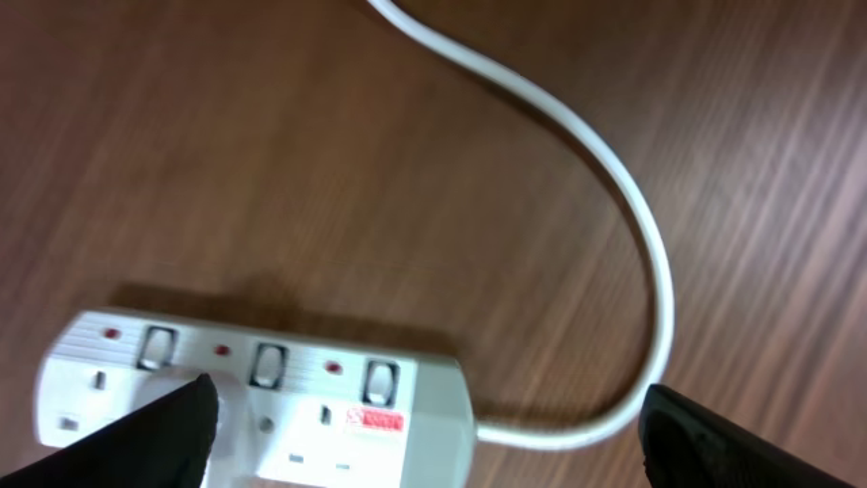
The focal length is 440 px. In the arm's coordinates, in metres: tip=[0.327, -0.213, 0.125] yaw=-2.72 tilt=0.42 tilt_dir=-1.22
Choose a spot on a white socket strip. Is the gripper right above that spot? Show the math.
White socket strip: pixel (344, 415)
Spot straight below the gripper: (422, 307)
Gap right in the picture ≈ -0.037 m
Gap up in the picture ≈ -0.048 m
Picture right, in the arm's axes = (cos(yaw), sin(yaw)) = (cos(-2.72), sin(-2.72)) = (-0.912, -0.409)
Picture up, in the arm's axes = (-sin(yaw), cos(yaw)) = (0.409, -0.912)
Move = gap right * picture right + gap up * picture up = -0.037 * (-0.912, -0.409) + (-0.048) * (0.409, -0.912) = (0.014, 0.059) m
Goal = tip + move = (0.327, -0.213) + (0.014, 0.059) = (0.341, -0.154) m
Distance to move = sqrt(0.014^2 + 0.059^2) = 0.061 m
Lined up (within 0.02 m)? 0.061 >= 0.02, so no
